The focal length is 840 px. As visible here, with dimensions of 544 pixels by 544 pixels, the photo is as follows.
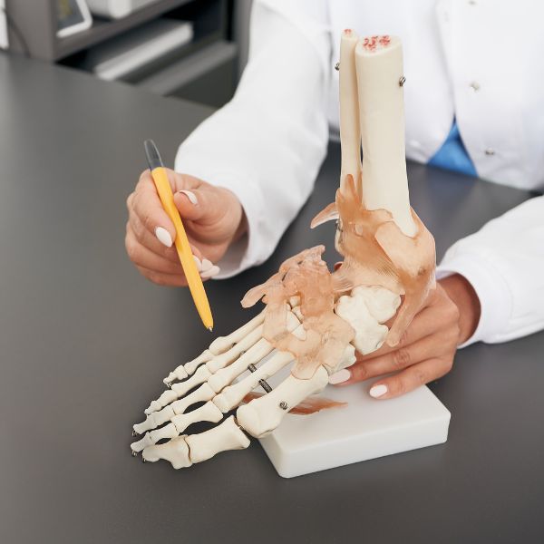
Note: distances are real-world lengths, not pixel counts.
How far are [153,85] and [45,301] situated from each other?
1.25 m

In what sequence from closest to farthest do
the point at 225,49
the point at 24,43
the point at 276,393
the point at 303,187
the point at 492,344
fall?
the point at 276,393 → the point at 492,344 → the point at 303,187 → the point at 24,43 → the point at 225,49

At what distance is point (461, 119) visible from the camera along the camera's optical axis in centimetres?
114

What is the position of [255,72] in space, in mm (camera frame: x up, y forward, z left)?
(272, 1147, 23)

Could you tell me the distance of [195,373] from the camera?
654 mm

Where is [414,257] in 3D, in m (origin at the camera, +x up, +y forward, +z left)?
(0.01, 0.64, -0.11)

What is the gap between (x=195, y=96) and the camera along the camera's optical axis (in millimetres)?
2184

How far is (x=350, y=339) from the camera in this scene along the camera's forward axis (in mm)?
636

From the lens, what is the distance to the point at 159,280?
831mm

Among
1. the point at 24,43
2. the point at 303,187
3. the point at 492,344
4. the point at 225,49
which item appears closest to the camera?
the point at 492,344

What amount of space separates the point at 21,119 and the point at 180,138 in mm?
249

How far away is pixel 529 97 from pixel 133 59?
1078 mm

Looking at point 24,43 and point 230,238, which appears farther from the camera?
point 24,43

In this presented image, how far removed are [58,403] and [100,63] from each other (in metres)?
1.27

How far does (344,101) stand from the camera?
0.62 m

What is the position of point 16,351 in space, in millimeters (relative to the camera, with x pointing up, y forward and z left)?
(-74, 787, 238)

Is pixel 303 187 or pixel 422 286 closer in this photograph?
pixel 422 286

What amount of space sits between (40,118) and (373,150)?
0.79 metres

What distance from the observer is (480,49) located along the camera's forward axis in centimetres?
110

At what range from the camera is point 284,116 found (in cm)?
111

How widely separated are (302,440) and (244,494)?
0.06 m

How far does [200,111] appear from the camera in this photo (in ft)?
4.32

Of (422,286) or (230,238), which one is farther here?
(230,238)
